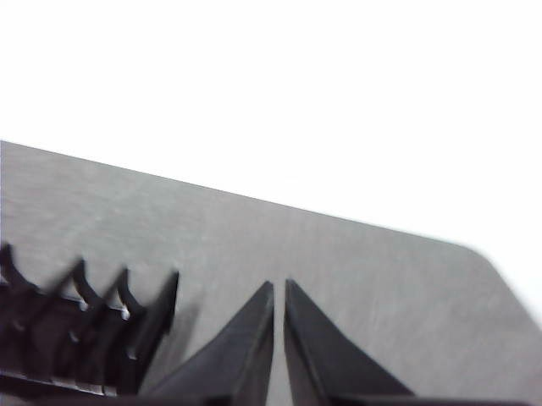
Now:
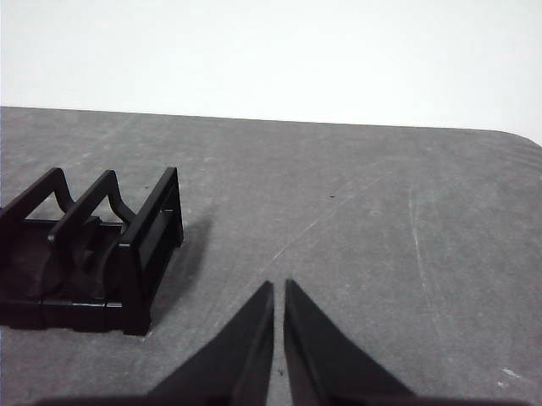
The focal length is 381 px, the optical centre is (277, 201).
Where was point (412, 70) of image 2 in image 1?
[395, 182]
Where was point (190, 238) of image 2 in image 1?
[178, 326]
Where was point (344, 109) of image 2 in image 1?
[332, 203]
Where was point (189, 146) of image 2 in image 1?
[190, 221]
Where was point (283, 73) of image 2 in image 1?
[284, 164]
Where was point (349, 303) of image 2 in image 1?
out of view
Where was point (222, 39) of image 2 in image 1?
[236, 128]
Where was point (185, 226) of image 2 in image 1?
[176, 313]
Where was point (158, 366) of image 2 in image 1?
out of view
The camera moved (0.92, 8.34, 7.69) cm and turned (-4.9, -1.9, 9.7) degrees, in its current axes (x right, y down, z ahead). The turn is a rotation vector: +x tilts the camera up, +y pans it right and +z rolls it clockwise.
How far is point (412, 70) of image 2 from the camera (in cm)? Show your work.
Same point in image 1: (395, 182)
Lens distortion: small
Corrected for the turn = (395, 182) rotated by (4.9, 1.9, -9.7) degrees = (402, 128)
Shift in y = 128 − 70 = 58 px
Pixels from centre = 128 − 201 = -73 px
Depth = (focal length × move down − pixels from centre × move ahead) ÷ shift = (381 × 8.34 − (-73) × 7.69) ÷ 58 = (3177.54 − (-561.37)) ÷ 58 = 3738.91 ÷ 58 = 64.5 cm
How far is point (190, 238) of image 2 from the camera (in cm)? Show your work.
Same point in image 1: (178, 326)
Lens distortion: small
Corrected for the turn = (178, 326) rotated by (4.9, 1.9, -9.7) degrees = (213, 303)
Shift in y = 303 − 238 = 65 px
Pixels from centre = 303 − 201 = 102 px
Depth = (focal length × move down − pixels from centre × move ahead) ÷ shift = (381 × 8.34 − 102 × 7.69) ÷ 65 = (3177.54 − 784.38) ÷ 65 = 2393.16 ÷ 65 = 36.8 cm
